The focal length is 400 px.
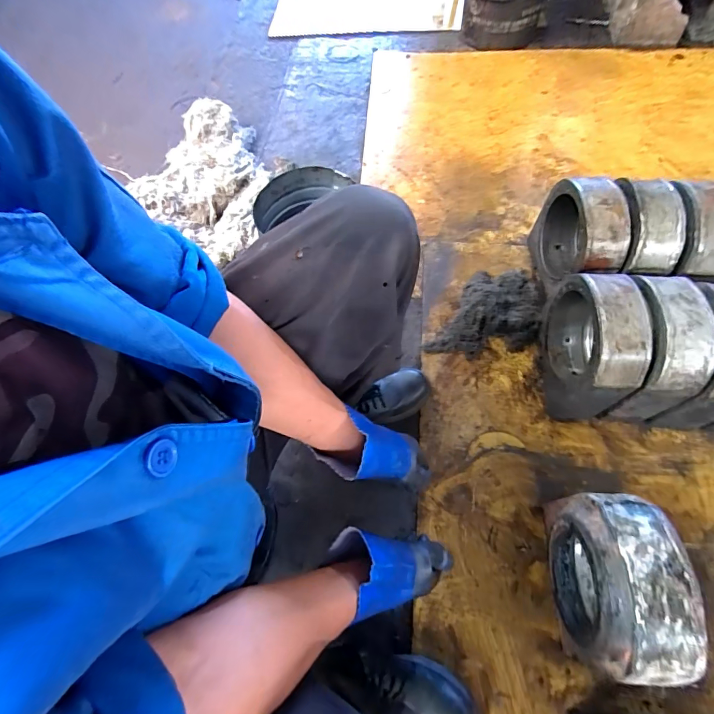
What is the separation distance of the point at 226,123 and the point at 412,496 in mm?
1183

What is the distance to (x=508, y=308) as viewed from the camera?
89.6 centimetres

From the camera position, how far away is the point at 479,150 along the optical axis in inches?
47.12

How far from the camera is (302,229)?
412mm

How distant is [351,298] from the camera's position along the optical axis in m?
0.428

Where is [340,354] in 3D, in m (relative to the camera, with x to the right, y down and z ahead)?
(-0.020, -0.003, 0.479)

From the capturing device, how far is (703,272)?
75.0 centimetres

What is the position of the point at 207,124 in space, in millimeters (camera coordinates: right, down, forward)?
(-450, -701, 1197)

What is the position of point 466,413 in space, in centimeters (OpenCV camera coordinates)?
(22.7, 11.8, 83.0)

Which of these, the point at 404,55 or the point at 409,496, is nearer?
the point at 409,496

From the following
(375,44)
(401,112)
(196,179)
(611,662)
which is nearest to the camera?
(611,662)

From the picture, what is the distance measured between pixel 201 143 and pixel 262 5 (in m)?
1.129

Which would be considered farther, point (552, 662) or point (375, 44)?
point (375, 44)

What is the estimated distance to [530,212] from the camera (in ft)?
3.546

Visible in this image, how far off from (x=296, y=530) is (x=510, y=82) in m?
1.489

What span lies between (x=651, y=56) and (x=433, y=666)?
185.0cm

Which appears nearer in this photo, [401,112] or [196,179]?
[196,179]

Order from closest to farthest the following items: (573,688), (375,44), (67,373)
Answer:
(67,373), (573,688), (375,44)

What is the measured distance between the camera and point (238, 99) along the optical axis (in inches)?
56.60

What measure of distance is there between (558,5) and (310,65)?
39.45 inches

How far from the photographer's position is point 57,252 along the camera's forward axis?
6.63 inches

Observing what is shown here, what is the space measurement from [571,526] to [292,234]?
559 millimetres

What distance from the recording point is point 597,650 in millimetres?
517
